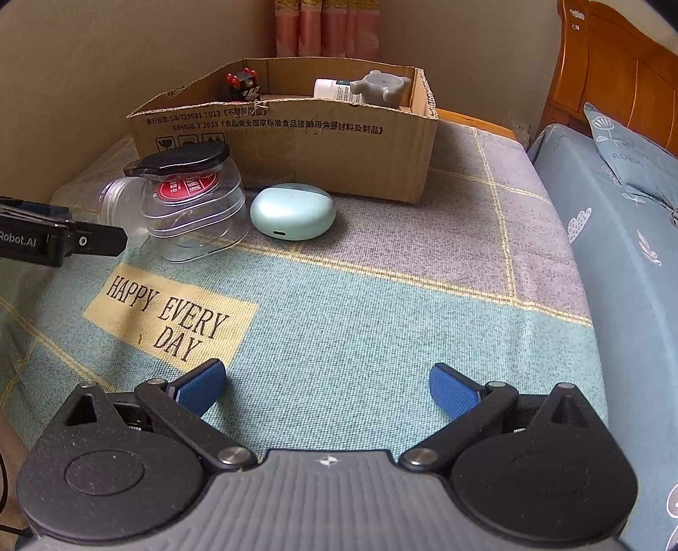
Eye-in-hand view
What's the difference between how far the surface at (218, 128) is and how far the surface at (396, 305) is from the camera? The gap is 0.029 m.
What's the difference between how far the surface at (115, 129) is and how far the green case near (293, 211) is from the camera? The gap is 0.145 m.
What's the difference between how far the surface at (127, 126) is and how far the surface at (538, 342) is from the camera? The gap is 0.201 m.
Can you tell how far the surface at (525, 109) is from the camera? That's 1.087 m.
